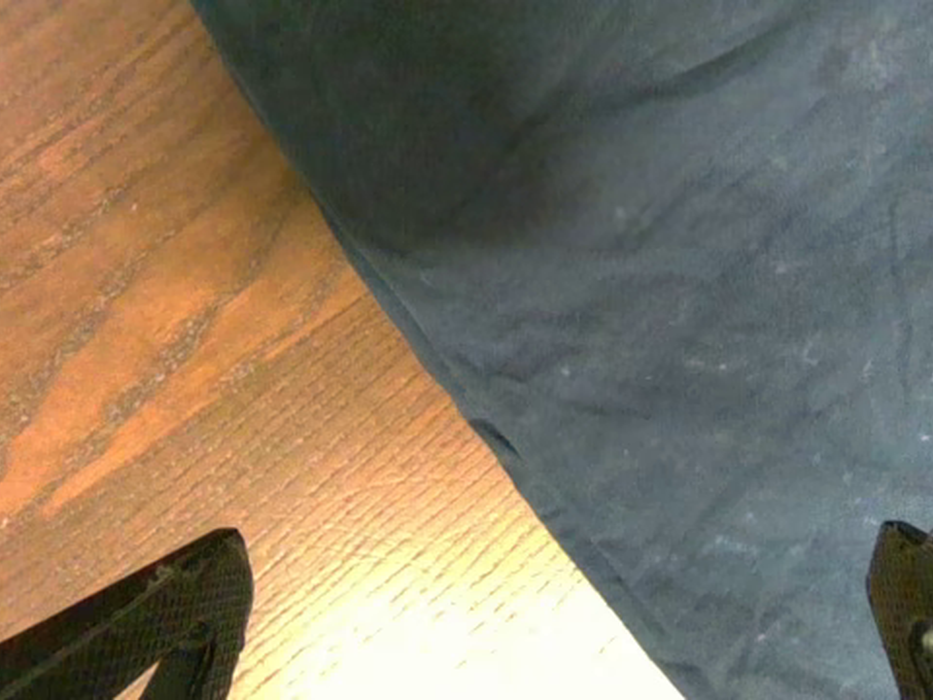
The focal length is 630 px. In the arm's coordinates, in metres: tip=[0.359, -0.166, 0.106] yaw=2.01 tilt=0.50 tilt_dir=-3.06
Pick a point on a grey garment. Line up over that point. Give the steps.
Grey garment: pixel (760, 240)
Spot straight below the gripper: (490, 468)
Offset right in the image: about 0.088 m
Offset up in the image: about 0.075 m
Image right, in the arm's axes = (cos(yaw), sin(yaw)) = (cos(2.01), sin(2.01)) = (-0.425, 0.905)
Image up, in the arm's axes = (-sin(yaw), cos(yaw)) = (-0.905, -0.425)
Move = offset right * image right + offset up * image up = 0.088 * (-0.425, 0.905) + 0.075 * (-0.905, -0.425) = (-0.105, 0.048) m
Target = tip + move = (0.359, -0.166) + (-0.105, 0.048) = (0.254, -0.118) m
Length of the move = sqrt((-0.105)^2 + 0.048^2) = 0.115 m
Lined up already (within 0.02 m)? 0.115 >= 0.02, so no
